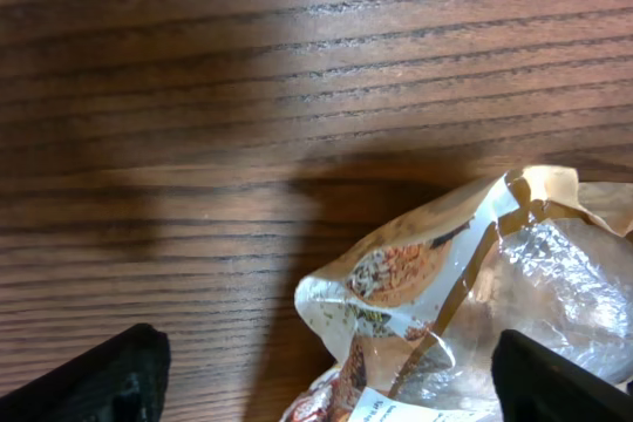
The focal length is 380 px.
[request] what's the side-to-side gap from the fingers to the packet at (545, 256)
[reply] 2.6 inches right to line up with the packet at (545, 256).
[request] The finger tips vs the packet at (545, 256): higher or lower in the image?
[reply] In the image, the finger tips appear lower than the packet at (545, 256).
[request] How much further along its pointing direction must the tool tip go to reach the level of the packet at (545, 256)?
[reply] That'd be 1.0 inches.
